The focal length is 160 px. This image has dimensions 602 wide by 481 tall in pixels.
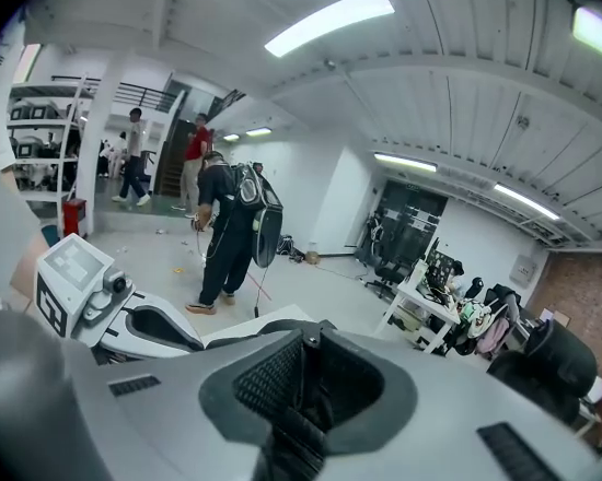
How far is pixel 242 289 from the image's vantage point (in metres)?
1.859

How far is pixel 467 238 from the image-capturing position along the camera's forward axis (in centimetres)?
287.1

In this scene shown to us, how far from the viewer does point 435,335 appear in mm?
1907

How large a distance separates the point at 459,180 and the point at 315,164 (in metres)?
3.040

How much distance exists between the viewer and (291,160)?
3.732m

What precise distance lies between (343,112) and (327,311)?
10.565 ft

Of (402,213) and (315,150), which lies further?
(402,213)

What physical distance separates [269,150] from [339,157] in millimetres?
2402

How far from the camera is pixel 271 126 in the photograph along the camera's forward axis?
4112 mm

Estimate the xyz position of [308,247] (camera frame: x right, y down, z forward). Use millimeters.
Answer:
(142, 144, 3331)

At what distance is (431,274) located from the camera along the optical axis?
120.5 cm

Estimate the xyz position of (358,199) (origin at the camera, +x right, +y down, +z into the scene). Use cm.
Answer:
(138.2, -101.0, 382.0)

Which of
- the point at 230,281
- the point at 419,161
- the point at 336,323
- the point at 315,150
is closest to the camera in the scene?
the point at 230,281

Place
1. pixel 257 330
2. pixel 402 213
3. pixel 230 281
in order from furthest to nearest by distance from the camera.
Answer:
pixel 402 213
pixel 230 281
pixel 257 330

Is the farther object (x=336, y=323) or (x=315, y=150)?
(x=315, y=150)

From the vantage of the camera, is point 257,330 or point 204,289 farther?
point 204,289

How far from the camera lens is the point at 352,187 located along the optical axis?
3.495 m

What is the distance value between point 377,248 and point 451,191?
2.387 metres

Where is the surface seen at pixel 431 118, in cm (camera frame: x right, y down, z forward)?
(173.6, -170.8, 158.8)

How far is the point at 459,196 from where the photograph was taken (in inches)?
110.81

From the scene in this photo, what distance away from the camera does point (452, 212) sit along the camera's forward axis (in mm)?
3127

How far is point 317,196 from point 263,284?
1.986 m

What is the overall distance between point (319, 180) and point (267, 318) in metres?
3.047
